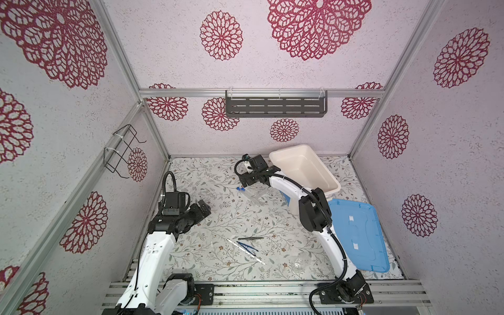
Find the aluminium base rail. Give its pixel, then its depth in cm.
(280, 295), 76.8 cm
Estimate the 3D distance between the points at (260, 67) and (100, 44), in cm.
62.2
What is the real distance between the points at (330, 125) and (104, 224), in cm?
118.6
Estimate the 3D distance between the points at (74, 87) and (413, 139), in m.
1.273
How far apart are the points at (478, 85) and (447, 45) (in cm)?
19.7
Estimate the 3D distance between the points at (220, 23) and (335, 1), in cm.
42.7
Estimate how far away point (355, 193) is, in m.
1.066
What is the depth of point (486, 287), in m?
0.566
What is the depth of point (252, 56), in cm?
83.9
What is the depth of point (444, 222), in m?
0.692
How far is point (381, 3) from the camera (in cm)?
71.1
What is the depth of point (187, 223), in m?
0.667
